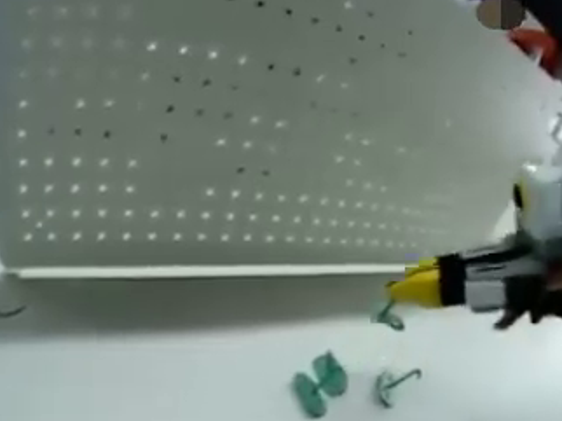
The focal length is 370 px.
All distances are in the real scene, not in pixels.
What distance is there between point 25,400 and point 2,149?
206 millimetres

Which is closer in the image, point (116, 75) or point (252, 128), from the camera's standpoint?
point (116, 75)

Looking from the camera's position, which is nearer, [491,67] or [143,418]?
[143,418]

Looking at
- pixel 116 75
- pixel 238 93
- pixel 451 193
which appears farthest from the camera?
pixel 451 193

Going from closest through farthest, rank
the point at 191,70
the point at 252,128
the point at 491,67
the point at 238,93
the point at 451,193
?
the point at 191,70, the point at 238,93, the point at 252,128, the point at 491,67, the point at 451,193

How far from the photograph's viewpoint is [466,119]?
42.1cm

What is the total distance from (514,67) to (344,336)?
1.353ft

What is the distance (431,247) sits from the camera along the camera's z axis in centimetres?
53.5

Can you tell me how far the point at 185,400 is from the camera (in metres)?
0.259

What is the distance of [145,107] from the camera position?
0.290m

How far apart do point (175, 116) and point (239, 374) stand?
0.230 metres

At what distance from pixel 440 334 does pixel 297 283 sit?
0.196 m

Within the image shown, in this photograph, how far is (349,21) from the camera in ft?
1.015

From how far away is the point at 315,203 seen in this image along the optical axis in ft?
1.340

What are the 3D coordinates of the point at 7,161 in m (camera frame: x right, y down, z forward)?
(-0.236, -0.054, 0.258)

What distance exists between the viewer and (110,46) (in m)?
0.252

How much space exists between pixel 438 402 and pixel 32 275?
44.7 centimetres

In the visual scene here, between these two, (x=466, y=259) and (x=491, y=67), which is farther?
(x=491, y=67)

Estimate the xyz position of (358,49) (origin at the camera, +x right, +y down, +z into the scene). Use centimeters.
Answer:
(7.1, -15.6, 32.8)

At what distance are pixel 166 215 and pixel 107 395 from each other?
17.6 centimetres

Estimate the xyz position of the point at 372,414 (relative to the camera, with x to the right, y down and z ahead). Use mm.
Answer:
(83, 182, 290)

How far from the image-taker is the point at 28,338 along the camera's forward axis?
0.259m

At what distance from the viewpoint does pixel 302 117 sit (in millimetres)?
348
